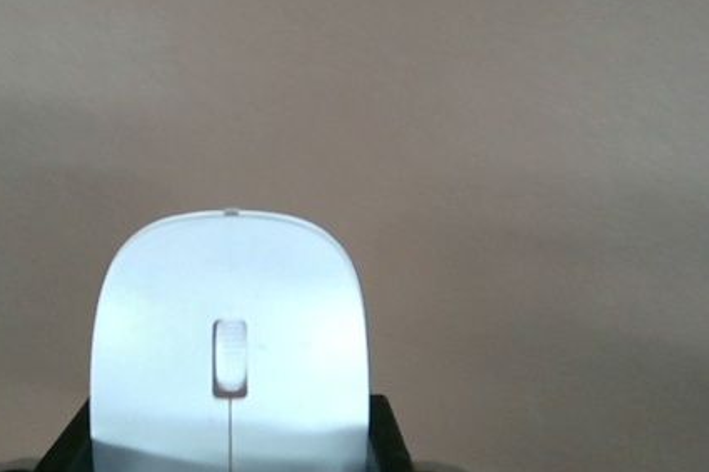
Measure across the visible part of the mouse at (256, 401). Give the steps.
Real span: about 5.7 cm
Edge pixels: (90, 401), (367, 401)
Span in the image = 367 - 90 = 277 px
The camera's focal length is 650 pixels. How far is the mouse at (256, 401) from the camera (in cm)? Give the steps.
Depth = focal length * real span / span in the image = 650 * 5.7 / 277 = 13.4 cm
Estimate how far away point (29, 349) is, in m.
0.34
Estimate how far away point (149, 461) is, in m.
0.13
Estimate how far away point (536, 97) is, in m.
0.29
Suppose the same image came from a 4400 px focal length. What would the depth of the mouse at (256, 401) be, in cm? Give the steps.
Depth = focal length * real span / span in the image = 4400 * 5.7 / 277 = 90.5 cm
